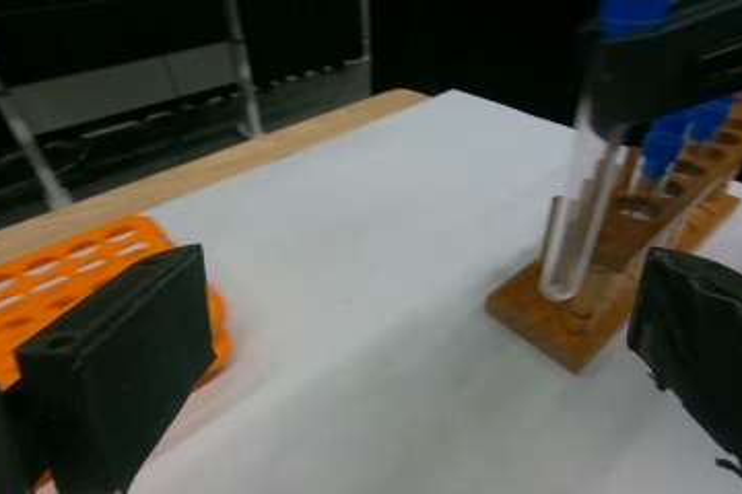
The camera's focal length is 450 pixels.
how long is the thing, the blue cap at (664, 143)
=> I'd guess 0.023 m.
